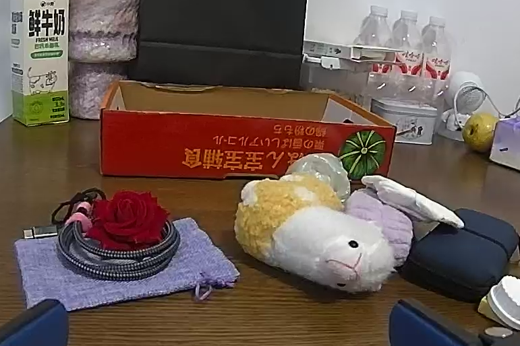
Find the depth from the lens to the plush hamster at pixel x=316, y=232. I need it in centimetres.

32.1 cm

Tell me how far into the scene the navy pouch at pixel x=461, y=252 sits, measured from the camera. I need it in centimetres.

34.5 cm

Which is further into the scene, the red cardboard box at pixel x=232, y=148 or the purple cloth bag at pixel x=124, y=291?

the red cardboard box

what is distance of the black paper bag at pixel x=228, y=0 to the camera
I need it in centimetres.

73.4 cm

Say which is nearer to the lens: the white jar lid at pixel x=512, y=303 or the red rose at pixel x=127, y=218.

the white jar lid

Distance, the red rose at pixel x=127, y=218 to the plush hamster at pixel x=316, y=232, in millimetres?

130 mm

